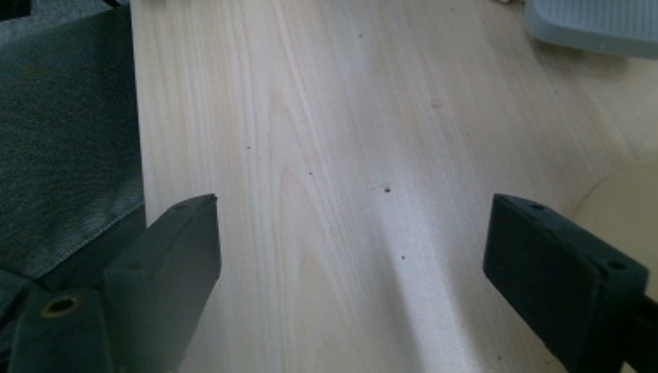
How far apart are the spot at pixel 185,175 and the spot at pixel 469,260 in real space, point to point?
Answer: approximately 13.9 centimeters
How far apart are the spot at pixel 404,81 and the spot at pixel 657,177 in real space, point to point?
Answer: approximately 12.2 centimeters
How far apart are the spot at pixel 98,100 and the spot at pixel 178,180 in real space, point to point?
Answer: approximately 16.1 centimeters
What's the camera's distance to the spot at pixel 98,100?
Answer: approximately 28.4 centimeters
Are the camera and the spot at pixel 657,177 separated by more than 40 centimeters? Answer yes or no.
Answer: no
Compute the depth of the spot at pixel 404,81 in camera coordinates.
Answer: approximately 19.4 centimeters
